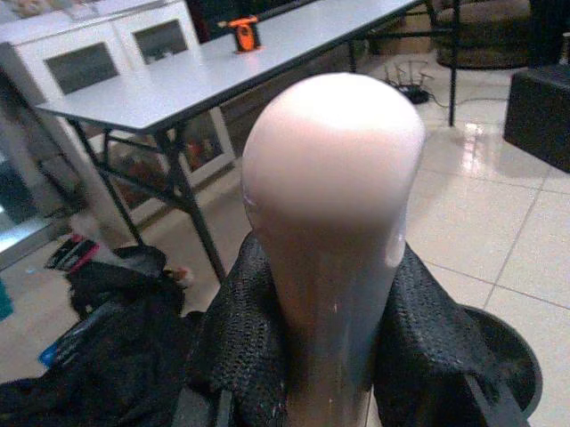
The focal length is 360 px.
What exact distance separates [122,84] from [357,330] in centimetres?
116.2

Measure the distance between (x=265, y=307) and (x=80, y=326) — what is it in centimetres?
98.2

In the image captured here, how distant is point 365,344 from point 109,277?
3.368 ft

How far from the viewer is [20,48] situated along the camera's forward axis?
1.16 metres

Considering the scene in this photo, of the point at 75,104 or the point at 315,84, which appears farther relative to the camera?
the point at 75,104

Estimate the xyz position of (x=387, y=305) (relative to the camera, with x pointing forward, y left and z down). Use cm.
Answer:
(6.8, -1.8, 1.7)

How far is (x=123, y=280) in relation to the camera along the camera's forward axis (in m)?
0.95

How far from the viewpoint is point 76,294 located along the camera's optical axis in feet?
3.28

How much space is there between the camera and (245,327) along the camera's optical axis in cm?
6.2

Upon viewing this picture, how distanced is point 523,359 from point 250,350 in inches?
27.81

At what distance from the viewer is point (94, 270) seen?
982mm

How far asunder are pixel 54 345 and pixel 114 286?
7.43 inches

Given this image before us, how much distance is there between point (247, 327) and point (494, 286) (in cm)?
106.5

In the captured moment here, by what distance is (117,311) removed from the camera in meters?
0.89

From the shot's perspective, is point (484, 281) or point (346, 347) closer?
point (346, 347)

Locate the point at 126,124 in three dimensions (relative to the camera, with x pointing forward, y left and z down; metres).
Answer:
(0.674, 0.303, -0.166)

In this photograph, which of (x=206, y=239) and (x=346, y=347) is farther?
(x=206, y=239)

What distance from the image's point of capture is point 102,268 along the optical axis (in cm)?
98.5

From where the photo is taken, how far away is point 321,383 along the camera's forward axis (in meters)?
0.07

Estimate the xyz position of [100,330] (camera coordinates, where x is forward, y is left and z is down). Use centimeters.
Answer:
(85.5, 44.8, 27.7)

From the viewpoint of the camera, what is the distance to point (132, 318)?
2.798ft
